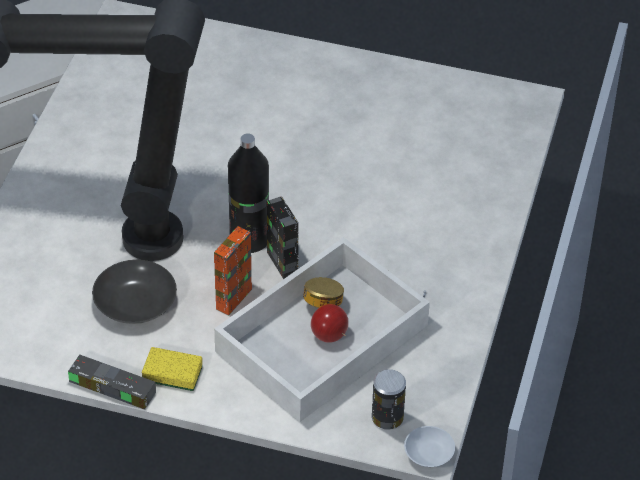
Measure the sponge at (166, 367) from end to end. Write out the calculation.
Physical span ≈ 11.6 cm
Endpoints: (145, 363), (199, 374)
Span in the image = √((199 − 145)² + (374 − 363)²) = 55 px
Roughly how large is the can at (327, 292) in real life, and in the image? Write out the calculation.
Physical span ≈ 8.3 cm
Endpoints: (304, 292), (343, 292)
Span in the image = 343 − 304 = 39 px
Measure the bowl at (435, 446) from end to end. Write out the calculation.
Physical span ≈ 10.1 cm
Endpoints: (404, 446), (454, 446)
Span in the image = 454 − 404 = 50 px
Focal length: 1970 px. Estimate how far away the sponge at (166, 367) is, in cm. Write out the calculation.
Depth = focal length × physical span / span in the image = 1970 × 11.6 / 55 = 415.5 cm
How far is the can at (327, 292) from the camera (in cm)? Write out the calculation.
Depth = focal length × physical span / span in the image = 1970 × 8.3 / 39 = 419.3 cm
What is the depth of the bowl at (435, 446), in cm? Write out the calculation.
Depth = focal length × physical span / span in the image = 1970 × 10.1 / 50 = 397.9 cm
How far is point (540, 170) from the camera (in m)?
4.562
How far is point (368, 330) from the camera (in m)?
4.220
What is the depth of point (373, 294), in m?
4.290
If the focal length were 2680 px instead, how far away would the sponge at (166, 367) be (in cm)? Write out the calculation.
Depth = focal length × physical span / span in the image = 2680 × 11.6 / 55 = 565.2 cm
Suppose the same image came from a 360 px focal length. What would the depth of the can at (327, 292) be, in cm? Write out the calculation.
Depth = focal length × physical span / span in the image = 360 × 8.3 / 39 = 76.6 cm
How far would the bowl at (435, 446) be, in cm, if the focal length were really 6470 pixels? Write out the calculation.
Depth = focal length × physical span / span in the image = 6470 × 10.1 / 50 = 1306.9 cm
